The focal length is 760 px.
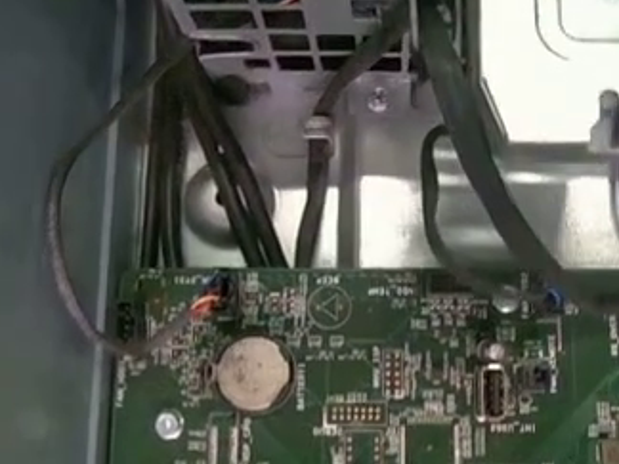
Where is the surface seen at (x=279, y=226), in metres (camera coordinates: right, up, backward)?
(-0.009, 0.002, -0.241)

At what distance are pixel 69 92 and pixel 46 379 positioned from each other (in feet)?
0.23

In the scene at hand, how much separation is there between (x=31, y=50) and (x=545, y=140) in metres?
0.12

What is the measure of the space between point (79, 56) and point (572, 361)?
157 mm

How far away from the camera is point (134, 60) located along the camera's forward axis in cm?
23.7

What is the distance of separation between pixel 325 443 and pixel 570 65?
12.3 centimetres

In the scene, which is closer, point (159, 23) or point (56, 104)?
point (56, 104)

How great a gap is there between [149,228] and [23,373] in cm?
7.7

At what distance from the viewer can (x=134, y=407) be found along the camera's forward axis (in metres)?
0.22

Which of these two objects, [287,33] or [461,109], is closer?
[461,109]

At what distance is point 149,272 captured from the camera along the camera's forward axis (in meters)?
0.23

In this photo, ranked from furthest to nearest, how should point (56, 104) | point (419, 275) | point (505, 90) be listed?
point (419, 275) → point (56, 104) → point (505, 90)

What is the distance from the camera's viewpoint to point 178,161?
25.0 cm

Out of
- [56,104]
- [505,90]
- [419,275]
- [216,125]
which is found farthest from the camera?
[216,125]

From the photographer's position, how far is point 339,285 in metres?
0.22

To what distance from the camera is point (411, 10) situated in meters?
0.17

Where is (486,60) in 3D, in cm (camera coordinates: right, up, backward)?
(3.4, 3.3, -14.2)

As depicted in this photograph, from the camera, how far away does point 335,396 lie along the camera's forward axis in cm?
21.3

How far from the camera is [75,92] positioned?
0.20 meters

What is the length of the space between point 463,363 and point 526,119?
3.65 inches

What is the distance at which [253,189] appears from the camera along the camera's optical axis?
0.784 ft

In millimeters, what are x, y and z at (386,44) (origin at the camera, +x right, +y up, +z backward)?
(22, 52, -213)

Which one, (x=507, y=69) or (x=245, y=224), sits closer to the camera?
(x=507, y=69)
